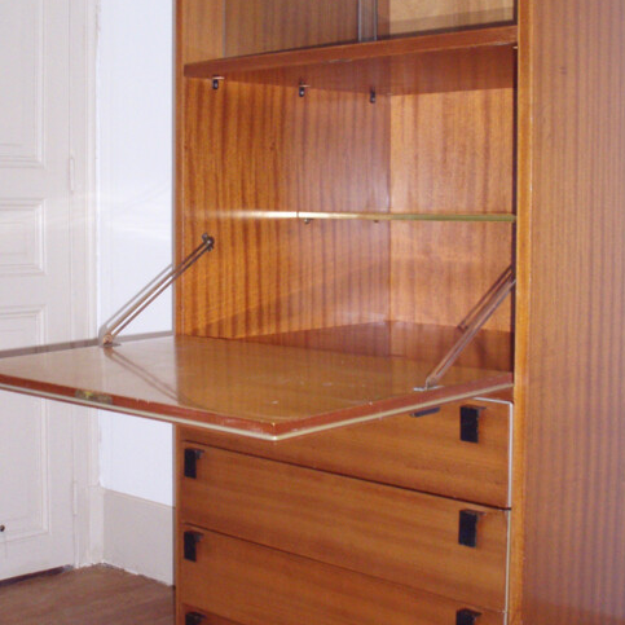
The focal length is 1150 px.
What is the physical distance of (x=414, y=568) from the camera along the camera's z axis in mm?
2022

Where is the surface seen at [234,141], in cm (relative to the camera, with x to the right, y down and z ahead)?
(-16, -35, 237)

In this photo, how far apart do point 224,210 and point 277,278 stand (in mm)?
196

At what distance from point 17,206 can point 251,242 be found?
1.31 m

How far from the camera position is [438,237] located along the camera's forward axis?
269 centimetres

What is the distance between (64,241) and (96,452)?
0.70 meters

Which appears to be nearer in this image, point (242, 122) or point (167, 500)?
point (242, 122)

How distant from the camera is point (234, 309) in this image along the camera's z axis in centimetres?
239

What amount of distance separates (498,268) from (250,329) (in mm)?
584

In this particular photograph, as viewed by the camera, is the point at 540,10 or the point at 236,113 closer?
the point at 540,10

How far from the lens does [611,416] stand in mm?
2129

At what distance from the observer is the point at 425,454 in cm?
202

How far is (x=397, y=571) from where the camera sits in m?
2.04

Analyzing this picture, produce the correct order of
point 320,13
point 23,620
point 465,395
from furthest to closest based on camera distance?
point 23,620, point 320,13, point 465,395

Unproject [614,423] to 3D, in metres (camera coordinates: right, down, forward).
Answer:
(0.55, 0.20, 2.14)

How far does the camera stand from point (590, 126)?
199 cm

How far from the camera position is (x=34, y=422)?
3549mm

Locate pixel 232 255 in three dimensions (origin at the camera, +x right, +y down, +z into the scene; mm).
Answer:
(-167, -118, 2375)

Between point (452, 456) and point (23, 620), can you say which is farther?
point (23, 620)

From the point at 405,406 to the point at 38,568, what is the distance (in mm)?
2217

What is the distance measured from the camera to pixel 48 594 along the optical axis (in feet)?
11.2

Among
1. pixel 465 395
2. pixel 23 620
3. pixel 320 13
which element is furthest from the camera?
pixel 23 620

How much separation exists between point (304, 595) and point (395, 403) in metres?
0.65
